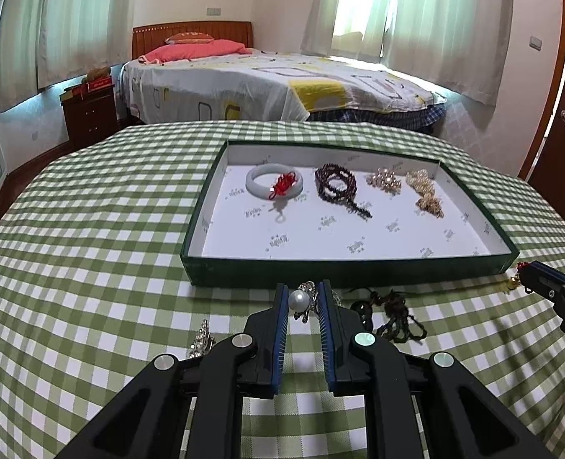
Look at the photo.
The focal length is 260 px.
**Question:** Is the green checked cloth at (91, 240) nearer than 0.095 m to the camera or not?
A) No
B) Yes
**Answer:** A) No

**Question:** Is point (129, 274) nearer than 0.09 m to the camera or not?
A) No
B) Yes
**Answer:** A) No

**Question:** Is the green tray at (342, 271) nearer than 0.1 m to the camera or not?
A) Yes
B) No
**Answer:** B) No

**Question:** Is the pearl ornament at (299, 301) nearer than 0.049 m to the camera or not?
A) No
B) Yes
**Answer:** A) No

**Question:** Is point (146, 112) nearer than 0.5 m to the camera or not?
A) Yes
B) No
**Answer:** B) No

